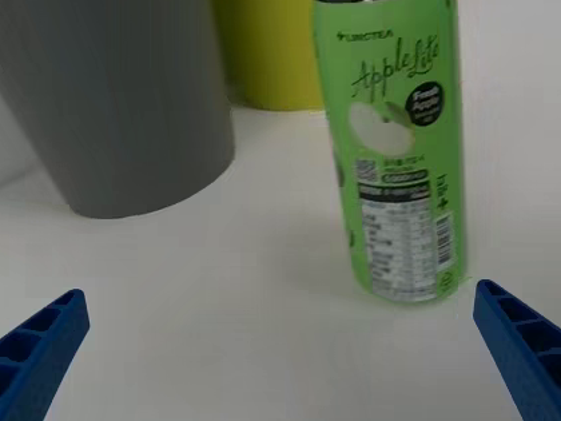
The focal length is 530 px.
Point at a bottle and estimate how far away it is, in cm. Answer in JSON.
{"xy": [386, 36], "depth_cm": 20.5}
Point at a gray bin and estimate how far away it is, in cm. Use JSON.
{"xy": [103, 31], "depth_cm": 33.6}
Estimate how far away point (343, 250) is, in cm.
32.2
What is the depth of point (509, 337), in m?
0.12
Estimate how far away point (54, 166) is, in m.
0.41
